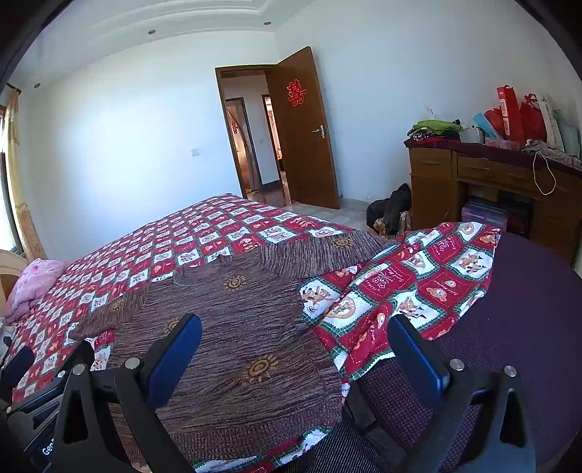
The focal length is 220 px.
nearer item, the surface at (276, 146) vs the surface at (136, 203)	The surface at (136, 203)
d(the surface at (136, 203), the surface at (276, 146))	10.6ft
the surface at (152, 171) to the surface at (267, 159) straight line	9.1ft
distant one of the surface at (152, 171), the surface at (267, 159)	The surface at (267, 159)
